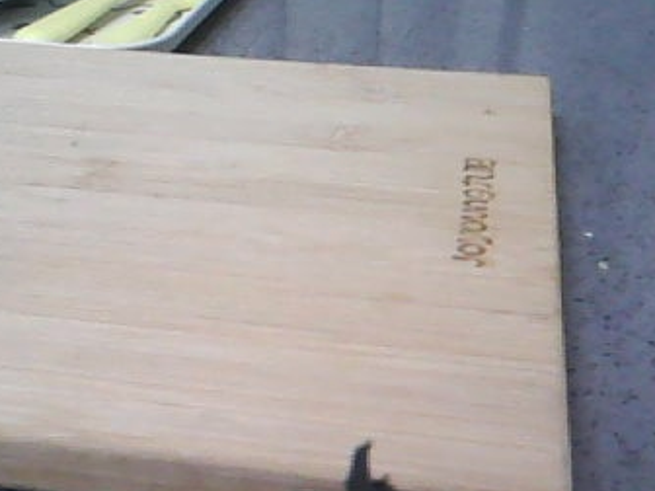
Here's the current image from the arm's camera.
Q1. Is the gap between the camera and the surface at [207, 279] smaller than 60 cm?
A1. yes

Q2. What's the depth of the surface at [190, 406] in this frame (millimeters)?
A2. About 204 mm from the camera.

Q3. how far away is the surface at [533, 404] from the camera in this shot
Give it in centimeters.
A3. Roughly 20.6 cm from the viewpoint.

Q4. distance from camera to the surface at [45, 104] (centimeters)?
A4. That's 35.6 cm.

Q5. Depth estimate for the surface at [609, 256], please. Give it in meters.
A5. Looks like 0.297 m.

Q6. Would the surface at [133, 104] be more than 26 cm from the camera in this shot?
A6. yes

